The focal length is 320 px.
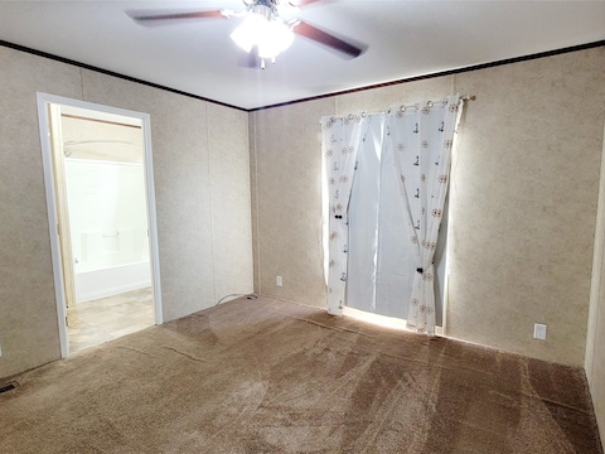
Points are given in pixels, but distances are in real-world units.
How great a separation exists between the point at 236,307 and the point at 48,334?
1671mm

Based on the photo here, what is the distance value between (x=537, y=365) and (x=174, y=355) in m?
2.92

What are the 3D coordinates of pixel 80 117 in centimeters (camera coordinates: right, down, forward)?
(-291, -145, 456)

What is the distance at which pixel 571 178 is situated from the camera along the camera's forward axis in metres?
2.14

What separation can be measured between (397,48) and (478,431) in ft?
8.29

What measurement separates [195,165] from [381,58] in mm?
2249

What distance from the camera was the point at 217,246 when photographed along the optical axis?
3.94 metres

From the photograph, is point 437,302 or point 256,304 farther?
point 256,304

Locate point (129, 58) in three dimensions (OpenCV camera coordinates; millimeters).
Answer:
(-1335, -1317, 2652)

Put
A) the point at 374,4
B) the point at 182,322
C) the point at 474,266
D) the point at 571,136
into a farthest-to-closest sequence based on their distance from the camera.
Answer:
the point at 182,322
the point at 474,266
the point at 571,136
the point at 374,4

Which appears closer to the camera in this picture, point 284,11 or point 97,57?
point 284,11

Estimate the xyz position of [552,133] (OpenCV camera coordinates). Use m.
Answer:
(1.86, -0.70, 2.19)

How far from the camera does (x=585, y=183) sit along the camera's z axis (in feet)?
6.87

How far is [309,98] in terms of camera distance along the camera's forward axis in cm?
356

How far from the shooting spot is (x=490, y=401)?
6.41ft

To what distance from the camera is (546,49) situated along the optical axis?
2.14 m

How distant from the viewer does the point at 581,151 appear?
2094mm

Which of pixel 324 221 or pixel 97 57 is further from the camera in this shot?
pixel 324 221

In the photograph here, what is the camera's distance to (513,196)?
238 cm

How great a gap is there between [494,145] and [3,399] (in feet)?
12.9

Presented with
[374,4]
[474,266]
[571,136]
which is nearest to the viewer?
[374,4]

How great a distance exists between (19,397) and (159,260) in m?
1.42

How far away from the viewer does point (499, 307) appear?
2.51 meters
